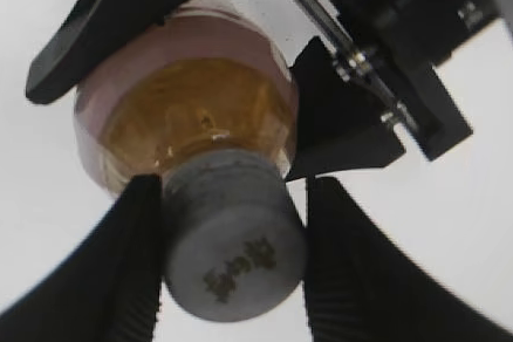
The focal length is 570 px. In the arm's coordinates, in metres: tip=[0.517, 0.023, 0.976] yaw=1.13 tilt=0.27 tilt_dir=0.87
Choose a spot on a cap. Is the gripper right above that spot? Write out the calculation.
Cap: pixel (232, 247)
Where the gripper would land: (236, 224)
Offset right in the image: about -0.005 m
Offset up in the image: about 0.005 m, after correcting for the viewing angle (in raw pixels, the point is below the landing spot)
Image right, in the arm's axes = (cos(yaw), sin(yaw)) = (cos(1.13), sin(1.13)) = (0.427, 0.904)
Image up, in the arm's axes = (-sin(yaw), cos(yaw)) = (-0.904, 0.427)
Move = offset right * image right + offset up * image up = -0.005 * (0.427, 0.904) + 0.005 * (-0.904, 0.427) = (-0.007, -0.002) m
New position = tip + move = (0.517, 0.023) + (-0.007, -0.002) = (0.510, 0.021) m
Distance to move = sqrt((-0.007)^2 + (-0.002)^2) = 0.007 m
Lined up (within 0.02 m)? 0.007 < 0.02, so yes
